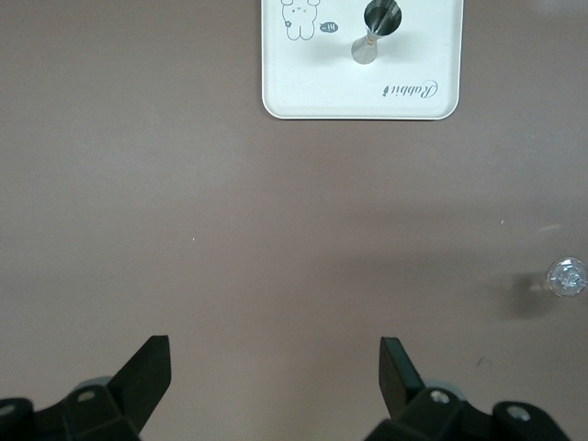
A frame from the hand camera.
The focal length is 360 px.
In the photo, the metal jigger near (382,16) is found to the right of the gripper.
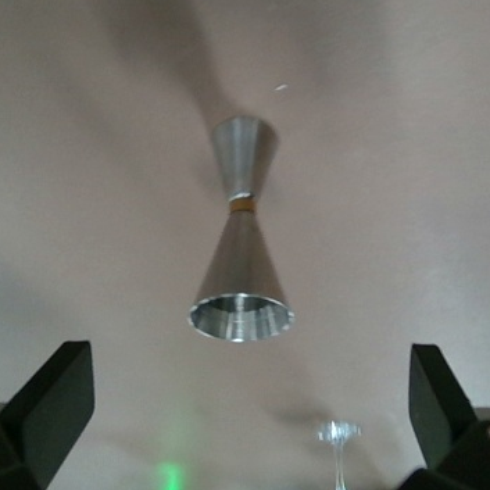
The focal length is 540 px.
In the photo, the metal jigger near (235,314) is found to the left of the gripper.
